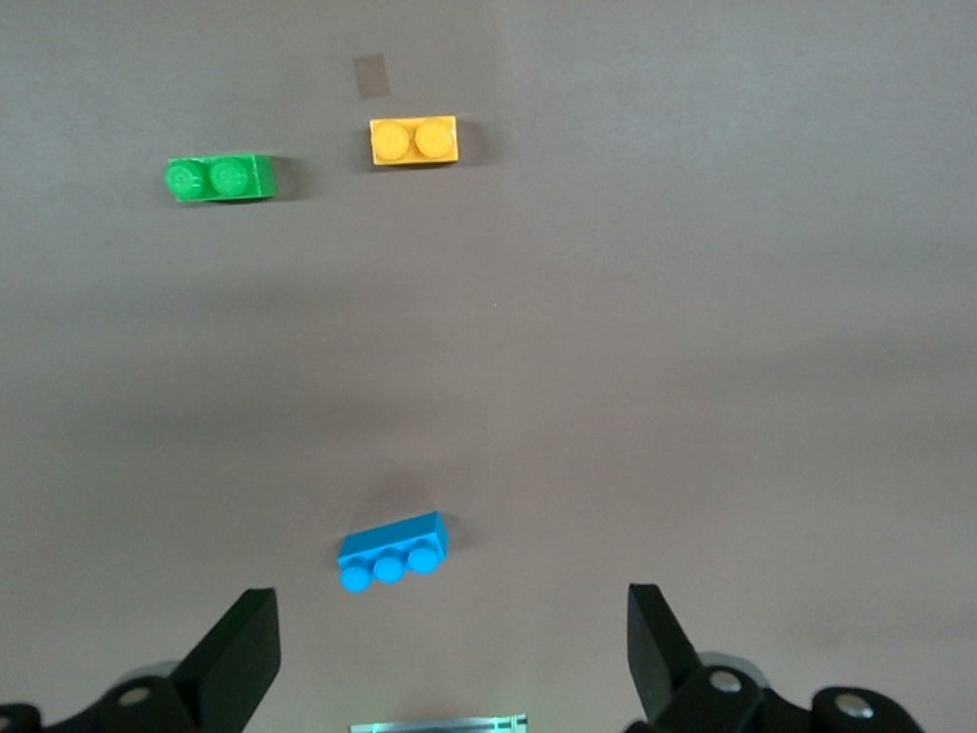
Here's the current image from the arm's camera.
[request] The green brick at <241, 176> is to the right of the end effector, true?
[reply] No
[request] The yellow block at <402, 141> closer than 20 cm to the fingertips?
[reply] No
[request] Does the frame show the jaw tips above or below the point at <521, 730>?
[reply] Above
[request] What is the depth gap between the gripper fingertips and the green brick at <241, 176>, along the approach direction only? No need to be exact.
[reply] ~0.28 m
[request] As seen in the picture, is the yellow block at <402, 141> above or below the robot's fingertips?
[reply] Above
